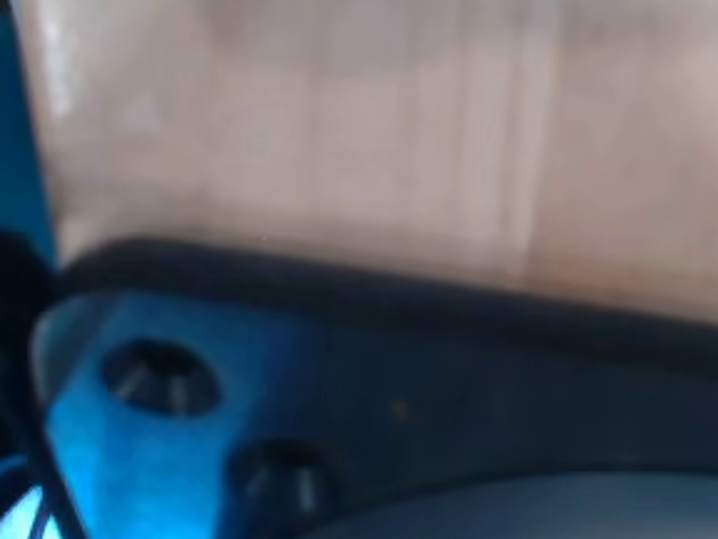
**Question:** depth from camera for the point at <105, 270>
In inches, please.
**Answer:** 5.4

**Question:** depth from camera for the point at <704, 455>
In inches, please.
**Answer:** 5.3

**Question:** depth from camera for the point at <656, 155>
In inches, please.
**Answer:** 4.7

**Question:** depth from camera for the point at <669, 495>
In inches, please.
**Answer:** 5.2

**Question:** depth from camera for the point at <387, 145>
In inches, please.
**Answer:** 4.9

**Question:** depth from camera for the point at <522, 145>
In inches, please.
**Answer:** 4.8

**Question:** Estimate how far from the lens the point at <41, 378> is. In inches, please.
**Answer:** 5.8

